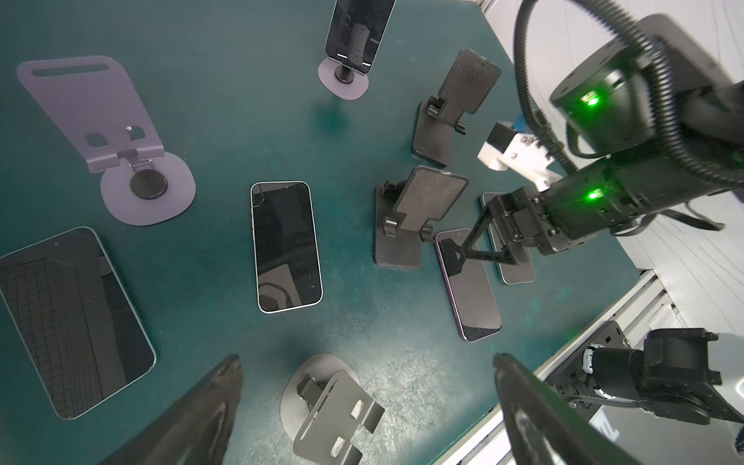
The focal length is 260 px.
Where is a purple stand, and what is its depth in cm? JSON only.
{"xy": [81, 89], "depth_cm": 19.7}
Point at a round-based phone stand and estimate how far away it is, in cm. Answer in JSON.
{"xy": [350, 89], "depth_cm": 43.5}
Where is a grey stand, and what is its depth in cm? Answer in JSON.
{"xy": [417, 200], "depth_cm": 30.4}
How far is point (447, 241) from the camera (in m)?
0.401
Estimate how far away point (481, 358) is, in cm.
36.0
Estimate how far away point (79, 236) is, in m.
0.252
